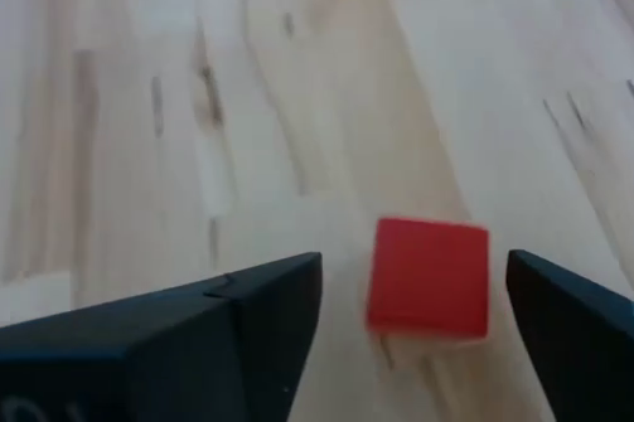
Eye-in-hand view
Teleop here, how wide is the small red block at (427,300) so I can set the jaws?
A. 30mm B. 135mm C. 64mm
A
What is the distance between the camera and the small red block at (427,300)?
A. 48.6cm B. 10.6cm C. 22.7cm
B
